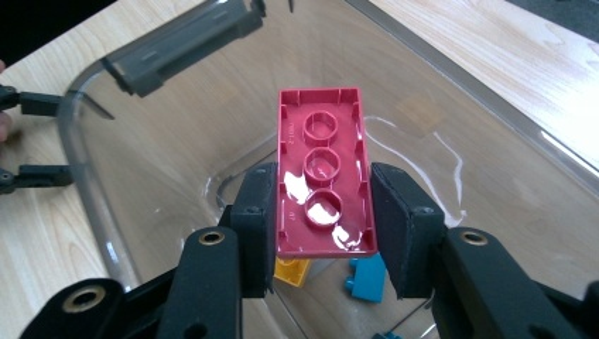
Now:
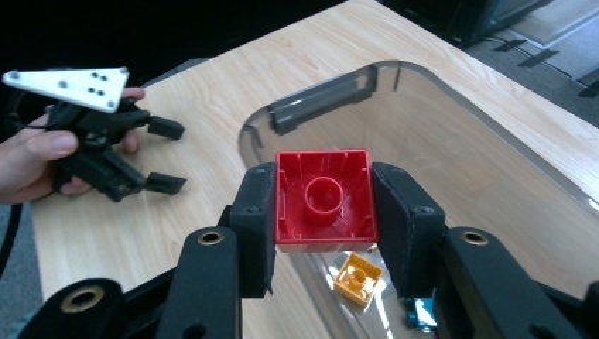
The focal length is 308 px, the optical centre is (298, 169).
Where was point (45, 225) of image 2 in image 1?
out of view
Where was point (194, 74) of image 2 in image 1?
[84, 30]
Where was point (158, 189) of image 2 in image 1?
[37, 185]
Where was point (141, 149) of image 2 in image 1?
[25, 135]
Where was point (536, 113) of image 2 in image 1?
[494, 21]
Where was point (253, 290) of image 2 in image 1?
on the gripper
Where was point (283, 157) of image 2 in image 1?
moved
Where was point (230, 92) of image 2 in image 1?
hidden
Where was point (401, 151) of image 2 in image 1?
hidden
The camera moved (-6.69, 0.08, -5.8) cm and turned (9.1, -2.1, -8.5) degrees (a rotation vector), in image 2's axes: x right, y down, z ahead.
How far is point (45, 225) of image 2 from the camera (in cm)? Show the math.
In image 1: out of view, so can't triangulate
Estimated depth ≈ 33.8 cm
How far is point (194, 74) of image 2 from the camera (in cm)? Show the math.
In image 1: (84, 30)
Lens distortion: small
Corrected for the turn = (84, 30) rotated by (-9.1, 2.1, 8.5) degrees = (130, 61)
Shift in x = 130 - 194 = -64 px
Pixels from centre = 130 - 298 = -168 px
Depth = (focal length · move right - pixels from centre · move ahead) / shift = (308 · (-6.69) - (-168) · (-5.8)) / (-64) = (-2060.52 - 974.4) / (-64) = -3034.92 / (-64) = 47.4 cm
